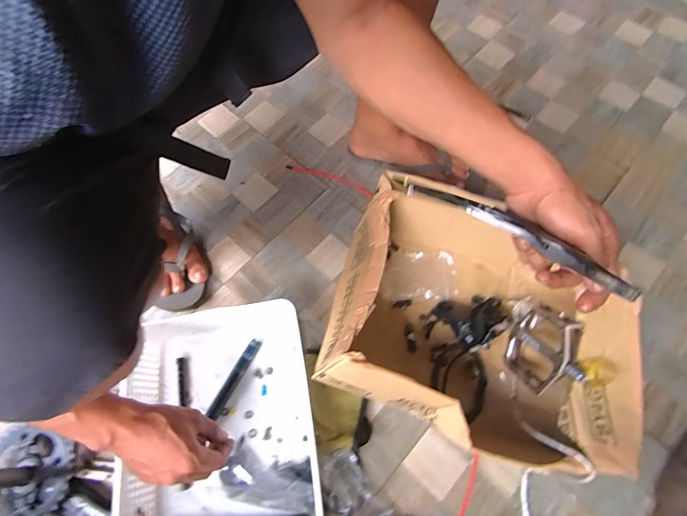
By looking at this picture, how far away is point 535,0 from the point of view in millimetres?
920

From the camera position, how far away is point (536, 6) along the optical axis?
2.964 feet

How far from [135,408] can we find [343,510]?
296 millimetres

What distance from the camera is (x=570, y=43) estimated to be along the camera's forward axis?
81.6cm

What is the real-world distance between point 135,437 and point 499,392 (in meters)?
0.48

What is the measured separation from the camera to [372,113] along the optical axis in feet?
2.04

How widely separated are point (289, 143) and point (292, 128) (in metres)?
0.04

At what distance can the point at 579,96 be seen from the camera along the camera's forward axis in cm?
77.4

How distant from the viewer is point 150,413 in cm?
41.5

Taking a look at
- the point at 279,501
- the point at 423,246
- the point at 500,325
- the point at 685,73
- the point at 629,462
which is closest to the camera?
the point at 629,462

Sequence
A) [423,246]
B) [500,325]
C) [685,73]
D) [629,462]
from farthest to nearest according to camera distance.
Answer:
[685,73] > [423,246] > [500,325] > [629,462]

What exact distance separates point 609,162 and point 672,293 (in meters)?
0.27

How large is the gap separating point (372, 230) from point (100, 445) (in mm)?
424

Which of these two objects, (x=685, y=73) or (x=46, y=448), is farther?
(x=685, y=73)

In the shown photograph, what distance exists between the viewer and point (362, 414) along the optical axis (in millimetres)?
540

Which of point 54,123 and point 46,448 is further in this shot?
point 46,448

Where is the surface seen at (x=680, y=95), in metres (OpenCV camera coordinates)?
(0.693, -0.334, 0.750)

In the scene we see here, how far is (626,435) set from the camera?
0.42 meters

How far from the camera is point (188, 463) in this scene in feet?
1.35

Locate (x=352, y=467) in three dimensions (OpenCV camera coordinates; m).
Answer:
(0.013, 0.292, 0.507)

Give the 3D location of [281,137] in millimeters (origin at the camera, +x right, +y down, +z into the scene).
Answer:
(-130, -250, 759)

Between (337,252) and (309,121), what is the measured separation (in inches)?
12.12
